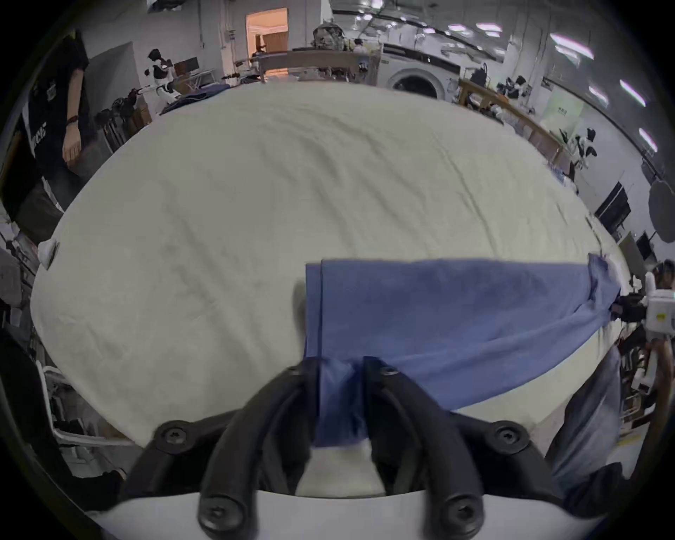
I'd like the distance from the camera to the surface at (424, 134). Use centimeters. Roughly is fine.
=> 33
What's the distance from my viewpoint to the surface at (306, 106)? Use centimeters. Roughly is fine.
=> 36
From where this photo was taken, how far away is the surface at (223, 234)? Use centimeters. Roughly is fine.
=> 16
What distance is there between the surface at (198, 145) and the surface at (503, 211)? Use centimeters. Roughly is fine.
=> 52
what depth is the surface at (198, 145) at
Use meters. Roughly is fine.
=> 0.25
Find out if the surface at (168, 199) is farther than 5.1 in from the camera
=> yes
